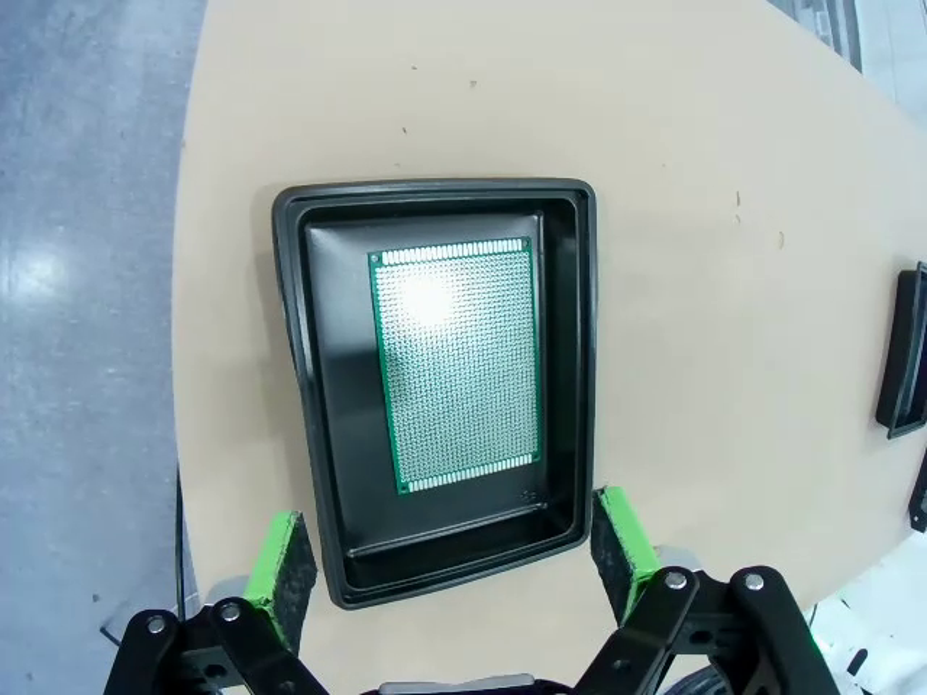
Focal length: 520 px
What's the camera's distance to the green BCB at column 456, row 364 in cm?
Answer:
roughly 24.9 centimetres
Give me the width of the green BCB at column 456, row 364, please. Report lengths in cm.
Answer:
roughly 8.0 centimetres
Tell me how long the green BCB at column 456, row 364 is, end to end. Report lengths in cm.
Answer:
roughly 11.8 centimetres
